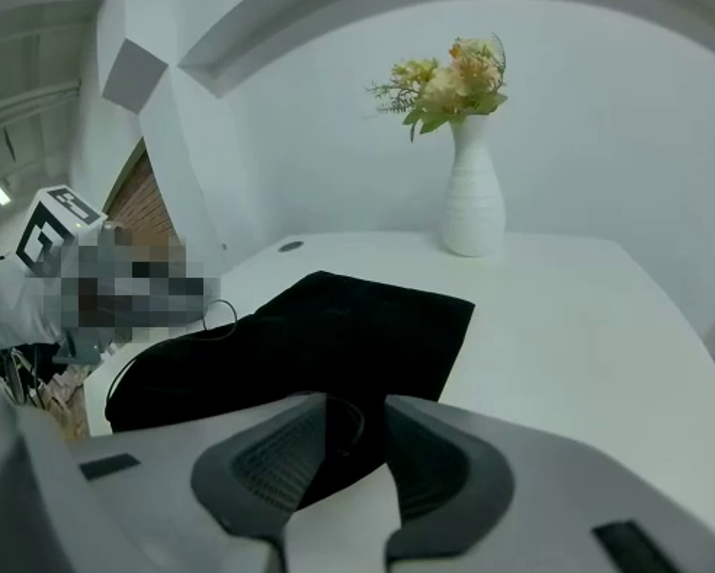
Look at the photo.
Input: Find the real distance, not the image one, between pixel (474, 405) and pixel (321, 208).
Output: Straight line: 0.72 m.
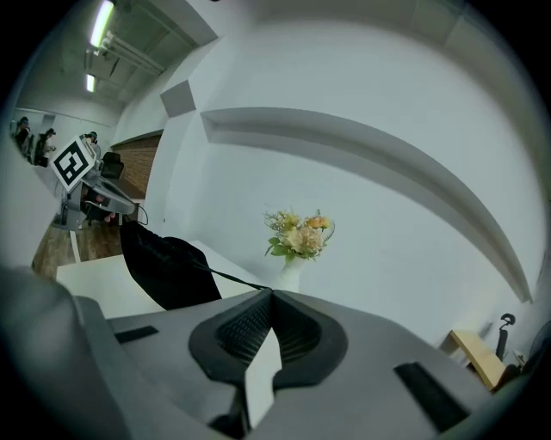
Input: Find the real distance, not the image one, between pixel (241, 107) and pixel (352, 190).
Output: Straight line: 0.67 m.
